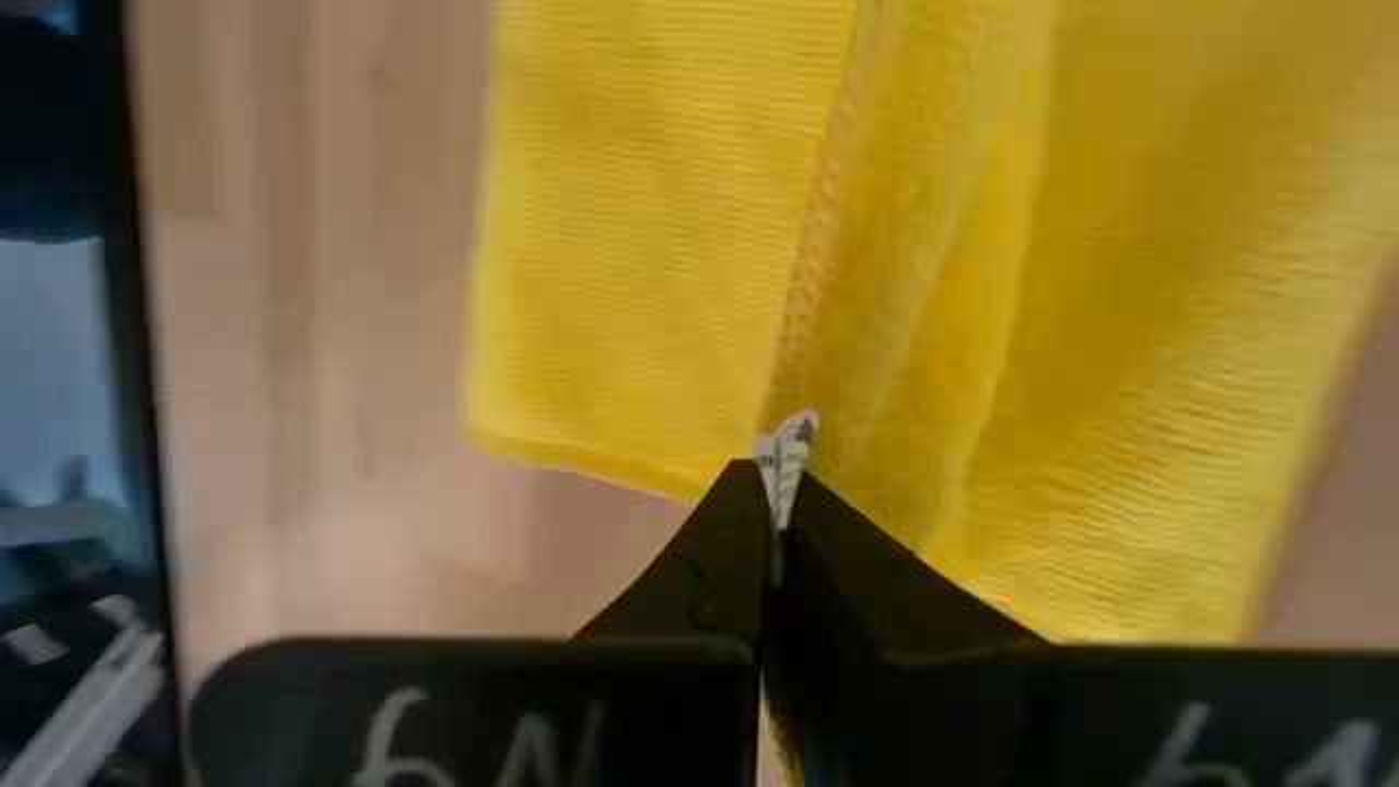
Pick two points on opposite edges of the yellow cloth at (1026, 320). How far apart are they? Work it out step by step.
True span ≈ 17.9 cm
Edge pixels: (475, 320), (1360, 320)
Span in pixels = 1360 − 475 = 885 px
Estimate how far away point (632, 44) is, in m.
0.154
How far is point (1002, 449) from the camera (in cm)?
13.9
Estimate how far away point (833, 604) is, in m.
0.069
